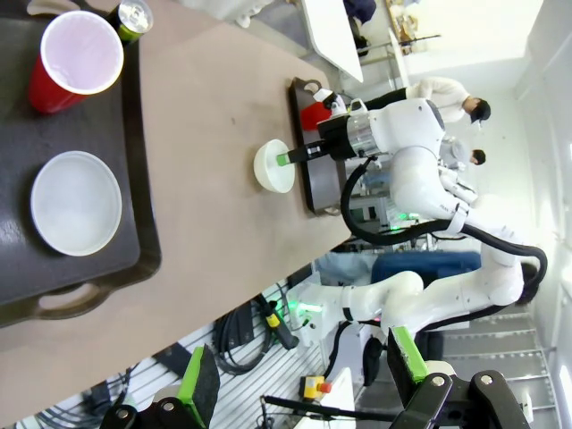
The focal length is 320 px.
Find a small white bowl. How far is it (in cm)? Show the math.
Pixel: (277, 179)
Endpoints: (274, 139), (274, 191)
Span in pixels = 191 − 139 = 52 px
True span ≈ 11.0 cm
Distance from the camera = focal length × true span ÷ span in pixels = 320 × 11.0 ÷ 52 = 67.7 cm
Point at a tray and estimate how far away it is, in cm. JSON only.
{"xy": [104, 125], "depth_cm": 37.8}
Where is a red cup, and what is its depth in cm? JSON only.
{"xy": [80, 58], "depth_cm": 29.5}
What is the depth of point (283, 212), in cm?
76.3
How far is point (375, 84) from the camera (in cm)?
373.4
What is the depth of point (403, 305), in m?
0.867
